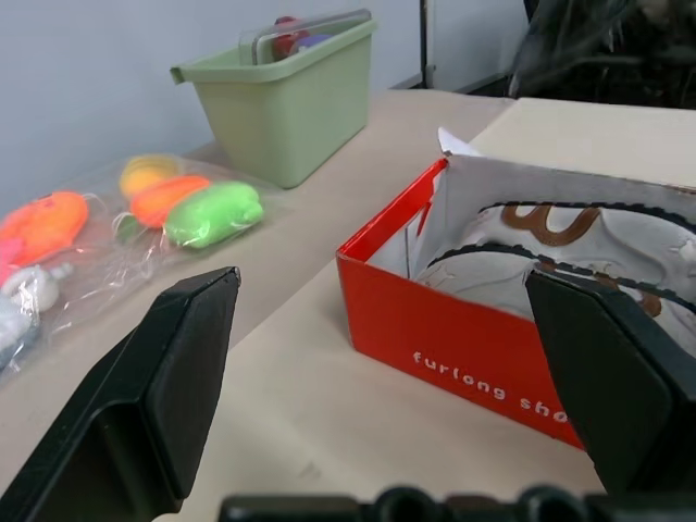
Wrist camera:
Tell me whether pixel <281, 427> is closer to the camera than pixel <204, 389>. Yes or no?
No.

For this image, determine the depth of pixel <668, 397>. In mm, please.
60 mm.

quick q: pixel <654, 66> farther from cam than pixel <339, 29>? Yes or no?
Yes.

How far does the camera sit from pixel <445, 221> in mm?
341 mm.

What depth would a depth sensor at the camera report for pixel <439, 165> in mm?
316 mm.

